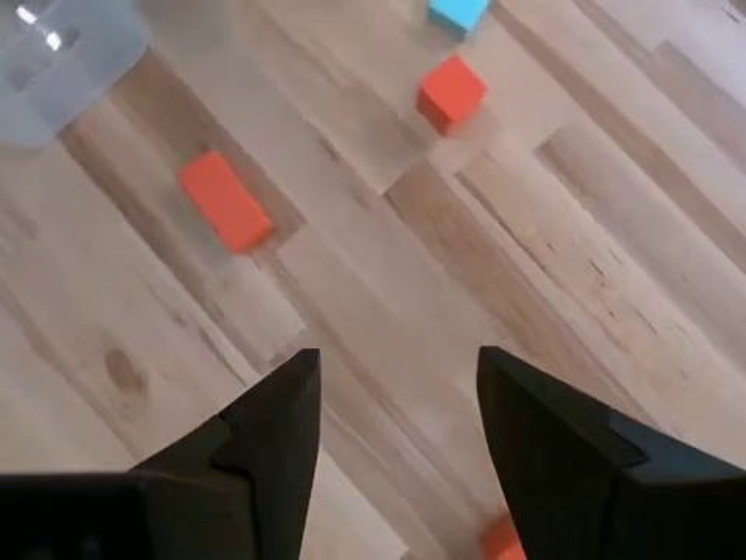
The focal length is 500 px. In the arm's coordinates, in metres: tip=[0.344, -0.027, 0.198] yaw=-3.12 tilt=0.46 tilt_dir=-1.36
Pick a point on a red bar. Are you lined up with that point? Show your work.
Red bar: pixel (224, 201)
Where the gripper would land: (406, 340)
Offset right in the image: about -0.111 m
Offset up in the image: about 0.085 m
Image right, in the arm's axes = (cos(yaw), sin(yaw)) = (cos(-3.12), sin(-3.12)) = (-1.000, -0.022)
Image up, in the arm's axes = (-sin(yaw), cos(yaw)) = (0.022, -1.000)
Move = offset right * image right + offset up * image up = -0.111 * (-1.000, -0.022) + 0.085 * (0.022, -1.000) = (0.113, -0.083) m
Target = tip + move = (0.344, -0.027) + (0.113, -0.083) = (0.457, -0.110) m
Length of the move = sqrt(0.113^2 + (-0.083)^2) = 0.140 m
Lined up (within 0.02 m)? 0.140 >= 0.02, so no
